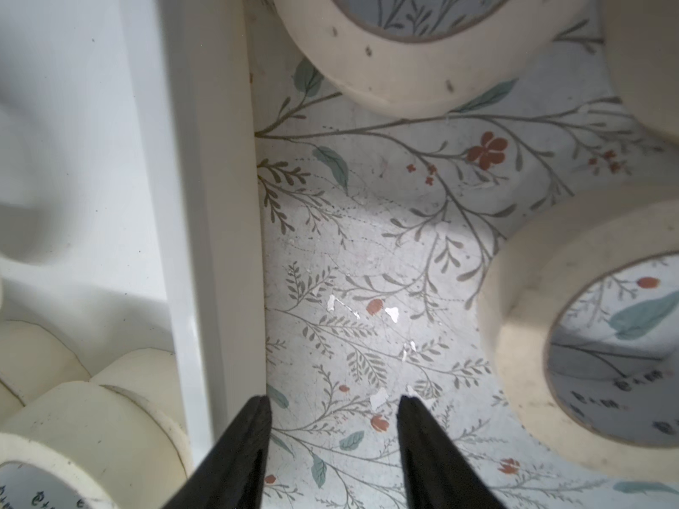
1. Measured only along the gripper's pointing direction, how far away from the fingertips is the cream art tape roll at [616, 313]? (in cm) Number only.
5.1
2. Which way is the cream art tape roll at [616, 313] from the fingertips, left or right, and how far? (in cm)
13.6 right
